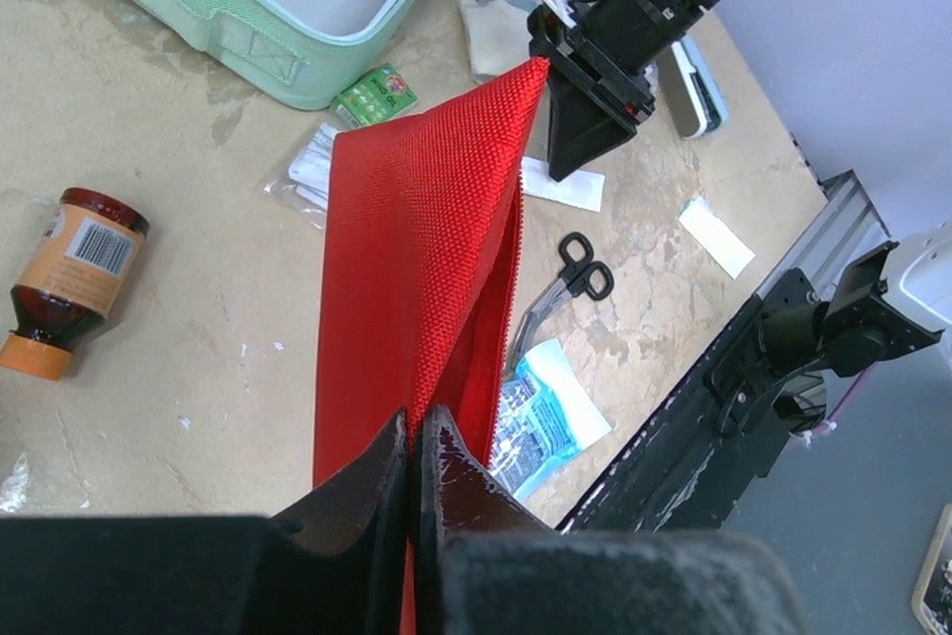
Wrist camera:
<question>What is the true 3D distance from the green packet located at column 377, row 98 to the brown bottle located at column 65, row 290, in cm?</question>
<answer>23.8 centimeters.</answer>
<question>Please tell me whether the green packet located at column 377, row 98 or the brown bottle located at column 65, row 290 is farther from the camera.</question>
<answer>The green packet.</answer>
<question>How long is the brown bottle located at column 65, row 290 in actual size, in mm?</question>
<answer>98 millimeters.</answer>
